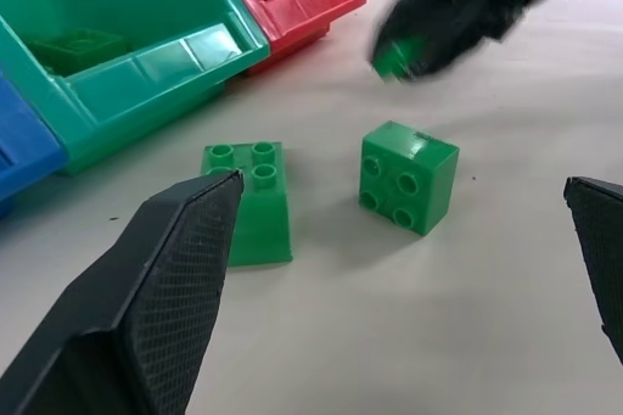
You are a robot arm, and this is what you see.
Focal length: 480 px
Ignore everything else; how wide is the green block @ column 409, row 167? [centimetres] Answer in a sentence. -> I'd put it at 3.7 centimetres.
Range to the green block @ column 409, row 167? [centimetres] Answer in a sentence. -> That's 17.3 centimetres.
